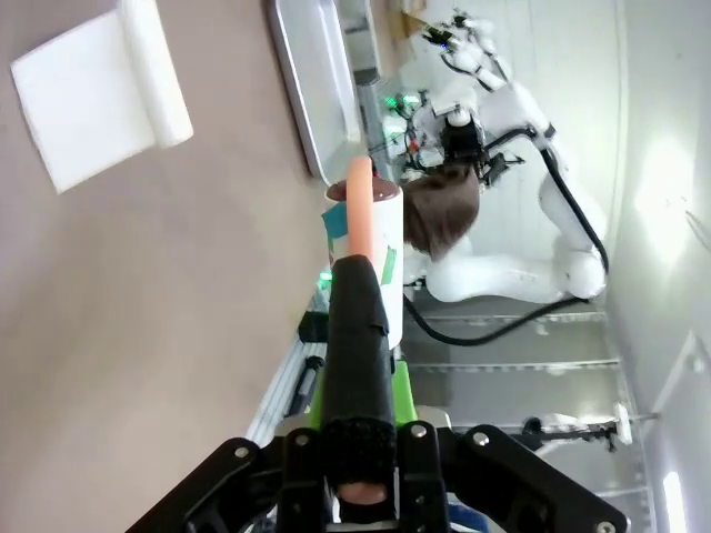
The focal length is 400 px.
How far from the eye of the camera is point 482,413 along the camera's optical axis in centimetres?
321.6

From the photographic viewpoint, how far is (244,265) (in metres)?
0.478

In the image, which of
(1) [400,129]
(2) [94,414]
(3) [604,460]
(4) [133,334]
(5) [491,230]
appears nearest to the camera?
(2) [94,414]

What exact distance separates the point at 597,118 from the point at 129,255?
13.391 ft

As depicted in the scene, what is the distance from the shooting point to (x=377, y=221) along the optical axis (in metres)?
0.204

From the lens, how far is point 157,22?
0.631ft

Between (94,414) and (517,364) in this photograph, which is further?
(517,364)

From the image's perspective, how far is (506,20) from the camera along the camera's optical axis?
2904mm

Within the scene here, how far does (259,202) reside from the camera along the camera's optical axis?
0.511 m

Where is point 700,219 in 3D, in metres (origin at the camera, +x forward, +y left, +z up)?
(1.989, -2.268, 0.457)

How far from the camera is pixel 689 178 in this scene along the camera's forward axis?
81.61 inches

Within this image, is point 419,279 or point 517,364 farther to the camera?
point 517,364

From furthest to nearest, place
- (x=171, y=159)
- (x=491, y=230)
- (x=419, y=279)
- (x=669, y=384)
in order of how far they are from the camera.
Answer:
(x=491, y=230) → (x=669, y=384) → (x=419, y=279) → (x=171, y=159)

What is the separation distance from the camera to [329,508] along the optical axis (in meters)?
0.087

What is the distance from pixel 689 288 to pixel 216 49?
3091 millimetres

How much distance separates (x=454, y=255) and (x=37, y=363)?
859 mm

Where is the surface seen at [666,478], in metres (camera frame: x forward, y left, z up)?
(2.202, -2.333, -1.471)

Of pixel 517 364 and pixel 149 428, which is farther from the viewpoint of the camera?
pixel 517 364

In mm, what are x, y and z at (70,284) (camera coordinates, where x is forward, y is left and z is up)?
(239, 214, 2)

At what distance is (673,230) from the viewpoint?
2396 mm

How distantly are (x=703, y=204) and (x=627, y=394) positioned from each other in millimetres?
1817

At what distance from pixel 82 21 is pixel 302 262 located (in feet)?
1.587

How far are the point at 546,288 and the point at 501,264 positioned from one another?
123 mm
